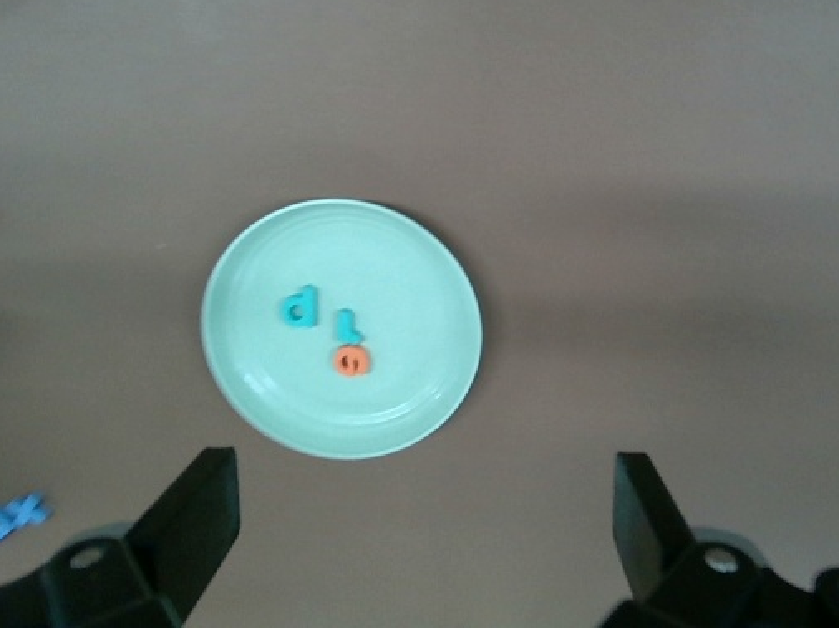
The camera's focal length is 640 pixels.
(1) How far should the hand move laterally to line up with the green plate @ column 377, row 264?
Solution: Left by 0.058 m.
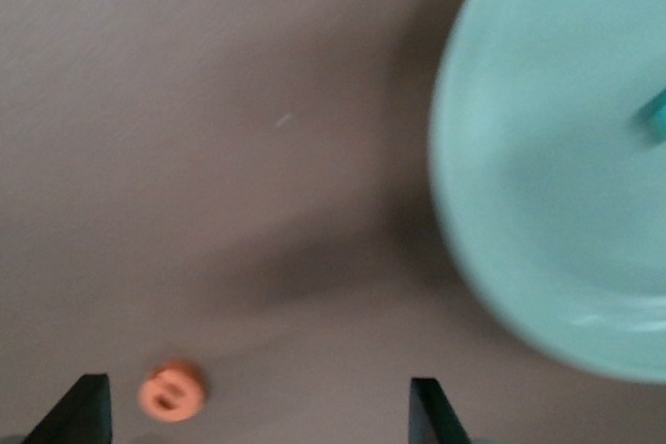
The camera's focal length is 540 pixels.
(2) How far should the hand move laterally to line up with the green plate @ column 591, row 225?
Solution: Right by 0.121 m.
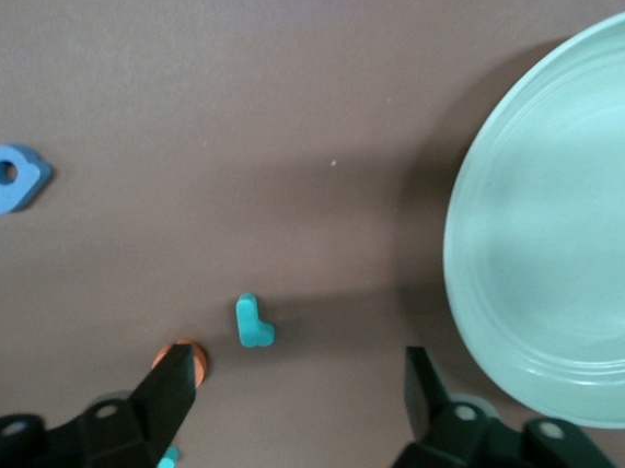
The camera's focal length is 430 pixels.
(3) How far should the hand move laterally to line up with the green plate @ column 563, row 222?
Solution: Right by 0.125 m.
